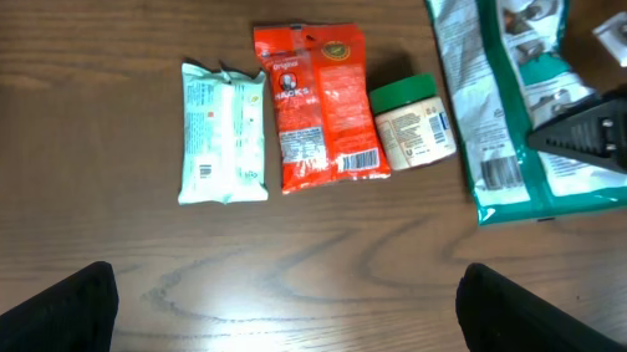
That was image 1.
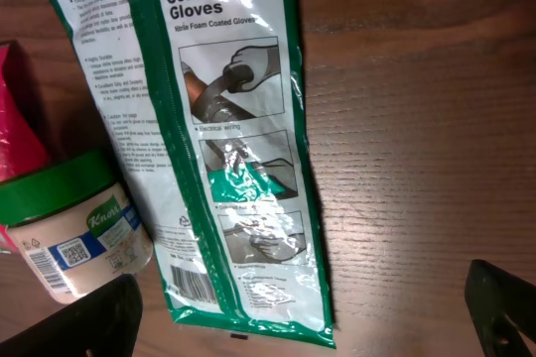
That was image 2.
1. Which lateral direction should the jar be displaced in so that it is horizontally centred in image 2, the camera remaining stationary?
right
